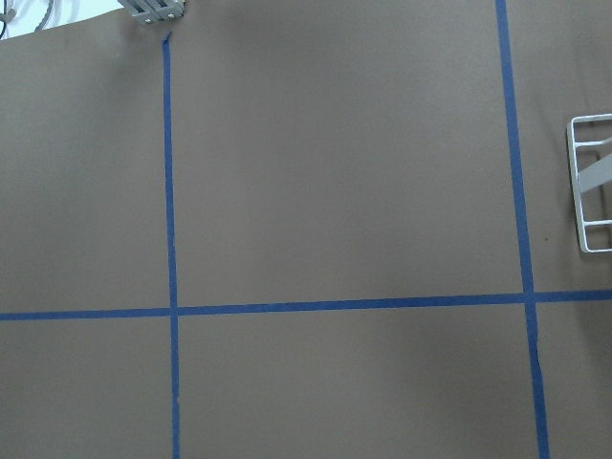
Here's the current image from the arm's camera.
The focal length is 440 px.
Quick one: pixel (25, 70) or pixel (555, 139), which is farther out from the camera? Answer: Pixel (25, 70)
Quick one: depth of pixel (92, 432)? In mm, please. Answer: 546 mm
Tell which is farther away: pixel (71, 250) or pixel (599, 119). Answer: Pixel (71, 250)
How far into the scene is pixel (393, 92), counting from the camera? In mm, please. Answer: 490 mm
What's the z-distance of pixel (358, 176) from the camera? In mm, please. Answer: 492 mm
